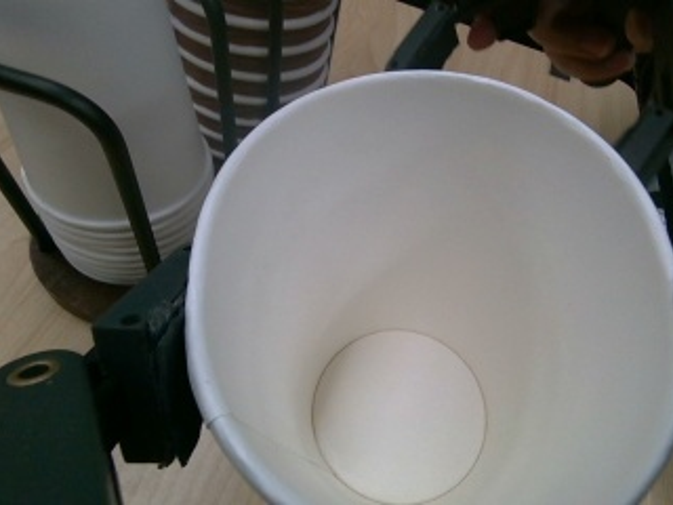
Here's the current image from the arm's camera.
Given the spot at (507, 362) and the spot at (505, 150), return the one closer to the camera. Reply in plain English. Looking at the spot at (507, 362) and the spot at (505, 150), what sits nearer the lens is the spot at (505, 150).
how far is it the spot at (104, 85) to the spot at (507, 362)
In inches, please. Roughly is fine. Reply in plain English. The distance of the spot at (104, 85) from the spot at (507, 362) is about 6 inches.
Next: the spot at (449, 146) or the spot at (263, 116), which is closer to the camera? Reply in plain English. Of the spot at (449, 146) and the spot at (263, 116), the shallower in depth is the spot at (449, 146).
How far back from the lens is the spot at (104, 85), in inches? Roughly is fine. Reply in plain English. The spot at (104, 85) is at a depth of 6 inches.
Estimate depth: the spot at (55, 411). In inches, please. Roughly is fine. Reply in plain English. Looking through the camera, the spot at (55, 411) is about 2 inches away.
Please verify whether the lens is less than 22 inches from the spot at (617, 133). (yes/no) Yes
